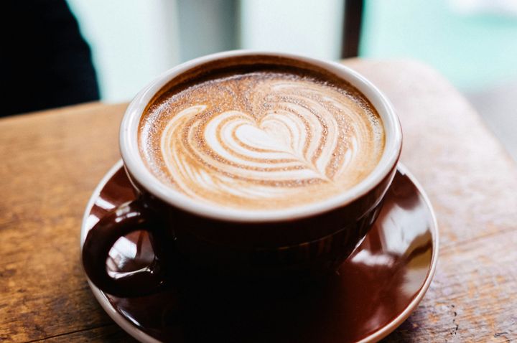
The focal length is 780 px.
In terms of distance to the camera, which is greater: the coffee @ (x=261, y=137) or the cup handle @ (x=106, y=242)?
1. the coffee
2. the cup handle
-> 1
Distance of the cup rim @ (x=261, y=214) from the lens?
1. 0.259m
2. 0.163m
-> 1
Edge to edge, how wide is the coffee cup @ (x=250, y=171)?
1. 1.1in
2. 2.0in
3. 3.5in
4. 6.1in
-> 3
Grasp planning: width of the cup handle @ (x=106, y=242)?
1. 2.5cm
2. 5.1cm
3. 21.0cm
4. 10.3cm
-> 1
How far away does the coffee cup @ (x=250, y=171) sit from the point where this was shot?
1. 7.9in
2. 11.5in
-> 2
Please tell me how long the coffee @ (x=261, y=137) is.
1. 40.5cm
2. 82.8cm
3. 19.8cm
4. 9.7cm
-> 4
